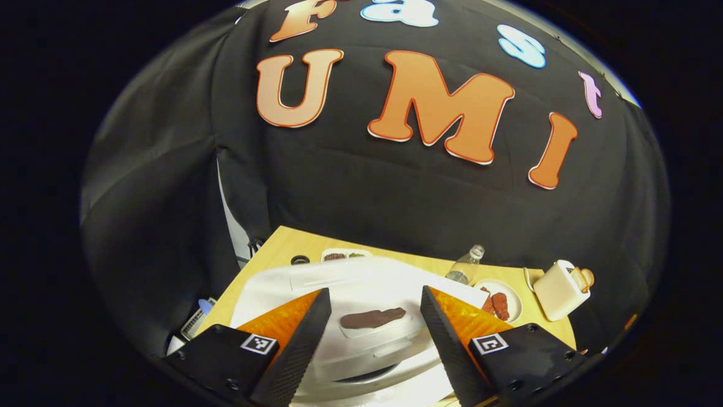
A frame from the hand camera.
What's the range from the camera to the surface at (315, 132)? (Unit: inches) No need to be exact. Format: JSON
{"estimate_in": 20}
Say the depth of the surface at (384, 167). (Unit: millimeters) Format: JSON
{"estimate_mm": 519}
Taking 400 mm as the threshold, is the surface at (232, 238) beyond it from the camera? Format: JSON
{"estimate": true}
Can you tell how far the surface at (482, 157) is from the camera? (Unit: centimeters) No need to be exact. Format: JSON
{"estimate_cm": 45}
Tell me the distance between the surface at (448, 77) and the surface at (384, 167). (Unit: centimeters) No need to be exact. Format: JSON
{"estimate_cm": 33}
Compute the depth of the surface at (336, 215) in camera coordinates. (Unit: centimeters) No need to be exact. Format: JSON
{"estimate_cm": 63}
